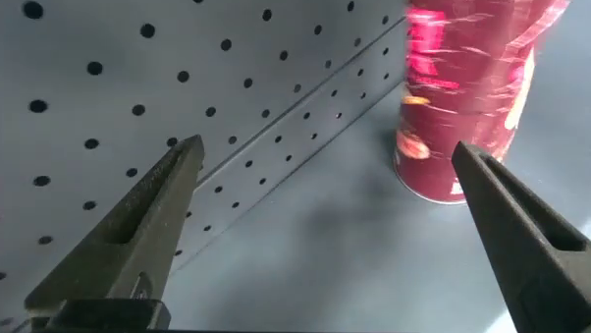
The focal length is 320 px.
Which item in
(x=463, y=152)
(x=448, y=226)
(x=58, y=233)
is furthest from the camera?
(x=448, y=226)

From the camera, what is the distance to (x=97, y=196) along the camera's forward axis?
0.158m

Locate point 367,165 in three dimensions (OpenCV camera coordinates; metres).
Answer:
(0.052, -0.001, 0.231)

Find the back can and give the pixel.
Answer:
[469,95]

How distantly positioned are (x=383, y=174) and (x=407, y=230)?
0.044m

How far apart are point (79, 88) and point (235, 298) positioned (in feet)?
0.469

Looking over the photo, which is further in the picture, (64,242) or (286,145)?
(286,145)

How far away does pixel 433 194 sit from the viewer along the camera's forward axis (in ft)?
0.668

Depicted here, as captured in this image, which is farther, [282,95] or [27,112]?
[282,95]

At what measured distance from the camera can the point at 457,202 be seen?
0.657ft

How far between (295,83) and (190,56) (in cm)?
6.8

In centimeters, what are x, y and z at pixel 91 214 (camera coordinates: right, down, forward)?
(-10.1, 2.4, 16.2)

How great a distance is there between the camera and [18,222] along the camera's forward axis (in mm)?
142

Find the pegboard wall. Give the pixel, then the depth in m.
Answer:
(135, 76), 0.136 m

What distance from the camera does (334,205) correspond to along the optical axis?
0.717ft

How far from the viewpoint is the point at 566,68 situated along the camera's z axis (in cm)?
23.6

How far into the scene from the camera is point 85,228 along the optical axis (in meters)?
0.164

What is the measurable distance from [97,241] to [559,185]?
0.238m

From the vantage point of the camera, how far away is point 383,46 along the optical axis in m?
0.225
